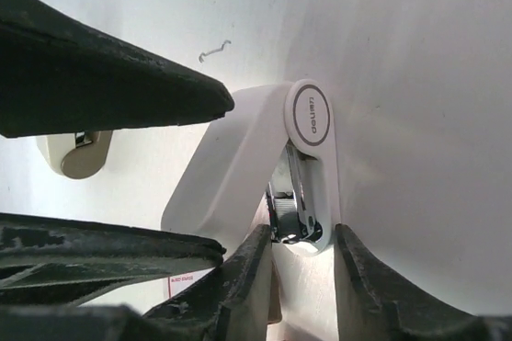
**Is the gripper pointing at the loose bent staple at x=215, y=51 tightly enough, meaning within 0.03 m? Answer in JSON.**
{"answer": false}

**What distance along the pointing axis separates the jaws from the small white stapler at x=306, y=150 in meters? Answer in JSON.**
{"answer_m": 0.014}

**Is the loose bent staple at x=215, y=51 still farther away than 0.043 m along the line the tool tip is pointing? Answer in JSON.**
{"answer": true}

